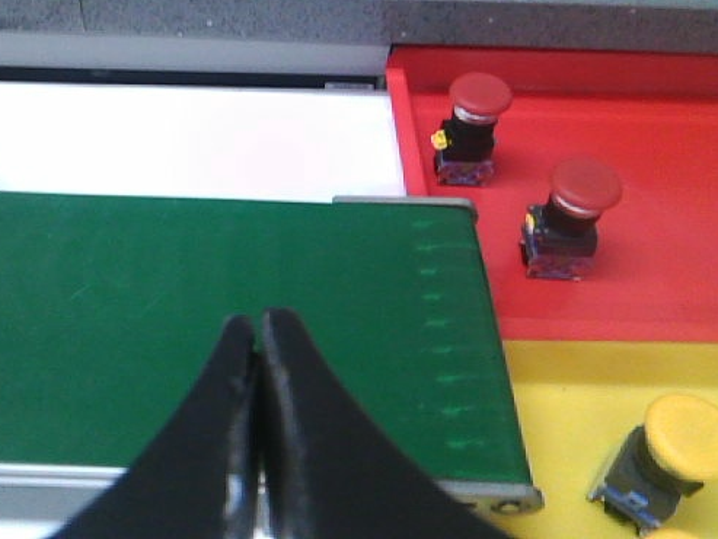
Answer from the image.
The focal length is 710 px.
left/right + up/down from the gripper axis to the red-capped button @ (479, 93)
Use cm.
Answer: 13.9 cm right and 3.9 cm down.
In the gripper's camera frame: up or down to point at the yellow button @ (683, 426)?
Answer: Down.
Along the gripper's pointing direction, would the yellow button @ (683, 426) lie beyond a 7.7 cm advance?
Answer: Yes.
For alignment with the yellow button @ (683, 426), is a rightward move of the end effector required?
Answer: Yes.
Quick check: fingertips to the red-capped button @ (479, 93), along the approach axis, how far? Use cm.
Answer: About 33.4 cm.
